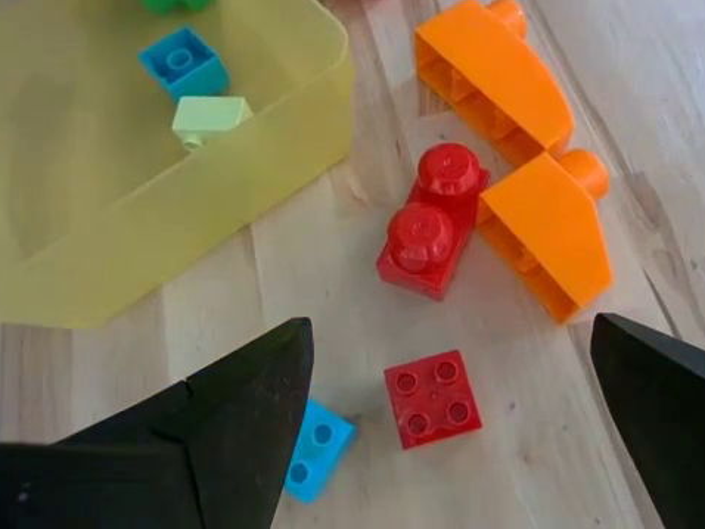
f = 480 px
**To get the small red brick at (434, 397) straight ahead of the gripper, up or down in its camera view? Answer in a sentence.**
To face the small red brick at (434, 397) head-on, the arm should shift in its camera frame down.

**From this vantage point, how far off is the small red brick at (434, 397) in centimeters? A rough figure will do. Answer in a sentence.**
The distance between the lens and the small red brick at (434, 397) is 19 cm.

